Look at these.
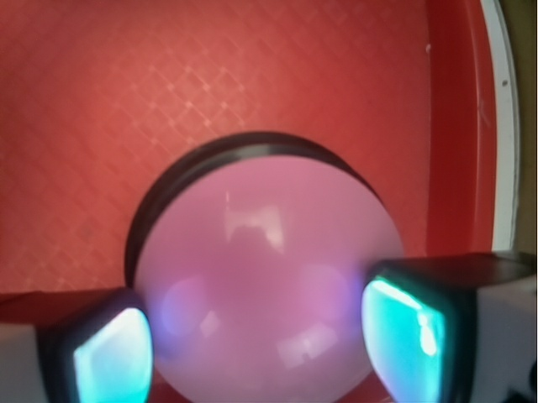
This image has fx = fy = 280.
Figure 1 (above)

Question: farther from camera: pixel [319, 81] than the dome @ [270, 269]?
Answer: yes

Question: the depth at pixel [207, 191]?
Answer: about 6.2 cm

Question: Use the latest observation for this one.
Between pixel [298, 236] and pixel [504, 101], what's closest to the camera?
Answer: pixel [298, 236]

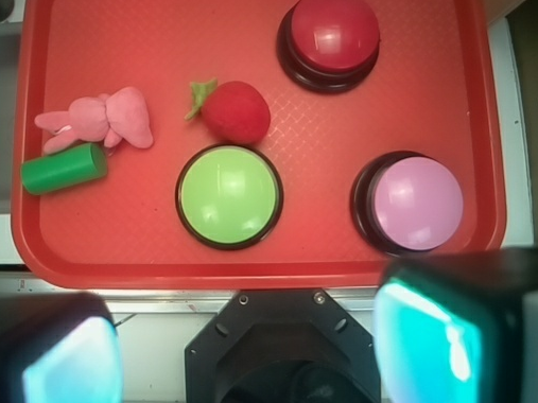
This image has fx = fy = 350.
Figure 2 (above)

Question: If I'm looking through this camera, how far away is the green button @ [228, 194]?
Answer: about 26.1 cm

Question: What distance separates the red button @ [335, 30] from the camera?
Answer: about 26.5 cm

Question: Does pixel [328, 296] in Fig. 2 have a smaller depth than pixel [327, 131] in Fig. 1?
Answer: no

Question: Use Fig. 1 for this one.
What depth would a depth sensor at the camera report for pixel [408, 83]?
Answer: about 10.4 cm

